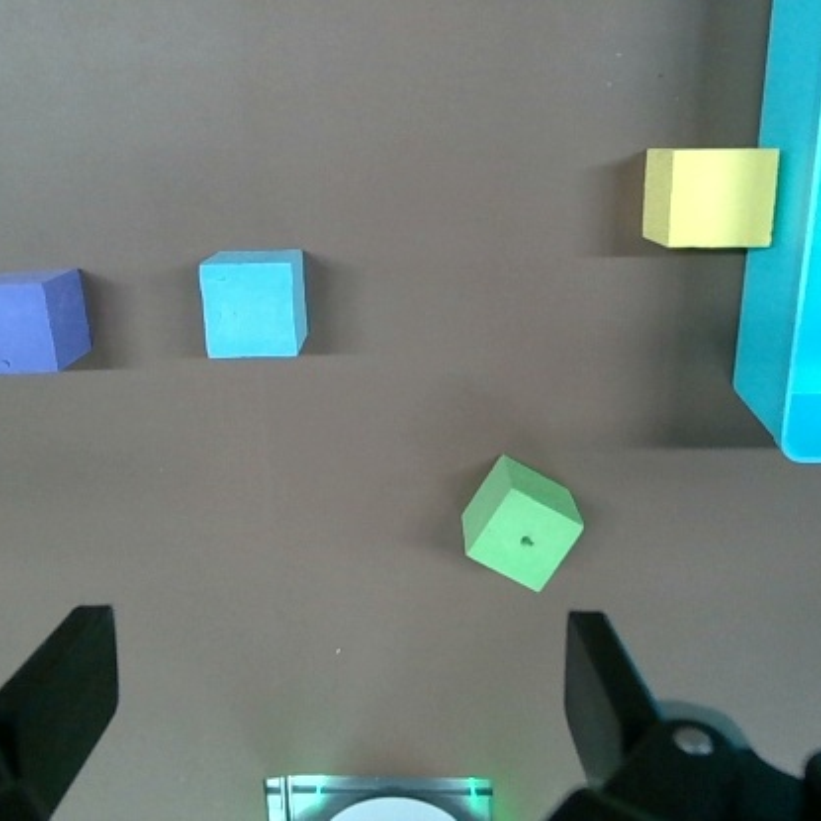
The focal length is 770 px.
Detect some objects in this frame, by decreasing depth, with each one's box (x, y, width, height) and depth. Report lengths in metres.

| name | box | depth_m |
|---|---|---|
| green cube | [463, 455, 121, 137] | 0.522 |
| light blue cube | [200, 249, 109, 109] | 0.488 |
| yellow cube | [643, 148, 136, 99] | 0.468 |

